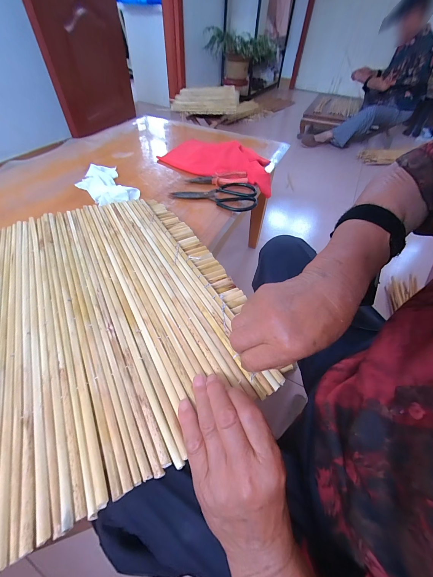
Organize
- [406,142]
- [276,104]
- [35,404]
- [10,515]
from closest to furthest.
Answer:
[10,515] < [35,404] < [406,142] < [276,104]

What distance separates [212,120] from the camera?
4.840 feet

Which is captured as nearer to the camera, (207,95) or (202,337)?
(202,337)

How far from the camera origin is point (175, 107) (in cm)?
137.7

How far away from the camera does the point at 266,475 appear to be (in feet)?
0.573

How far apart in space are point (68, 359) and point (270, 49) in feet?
8.450

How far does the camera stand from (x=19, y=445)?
20.3 cm

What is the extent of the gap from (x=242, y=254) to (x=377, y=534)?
3.021ft

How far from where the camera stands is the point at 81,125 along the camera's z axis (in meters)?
1.252

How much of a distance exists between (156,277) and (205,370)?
156 mm

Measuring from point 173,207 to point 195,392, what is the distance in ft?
1.325

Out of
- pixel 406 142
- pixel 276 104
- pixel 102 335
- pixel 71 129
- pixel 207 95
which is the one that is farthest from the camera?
pixel 276 104

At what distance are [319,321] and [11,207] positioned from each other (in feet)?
1.971

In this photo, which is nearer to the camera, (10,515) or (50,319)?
(10,515)

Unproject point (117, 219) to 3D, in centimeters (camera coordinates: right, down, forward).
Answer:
(-18.6, -13.0, 43.1)

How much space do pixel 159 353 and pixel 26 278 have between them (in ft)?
0.760

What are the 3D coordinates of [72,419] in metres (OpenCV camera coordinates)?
(-0.134, 0.120, 0.218)

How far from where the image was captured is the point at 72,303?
303mm

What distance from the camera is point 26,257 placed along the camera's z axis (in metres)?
0.355

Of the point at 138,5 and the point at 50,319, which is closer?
the point at 50,319

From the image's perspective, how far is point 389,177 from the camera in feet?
0.837

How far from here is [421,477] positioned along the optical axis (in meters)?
0.174

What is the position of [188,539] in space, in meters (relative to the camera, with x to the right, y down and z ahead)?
(-0.027, 0.233, 0.224)
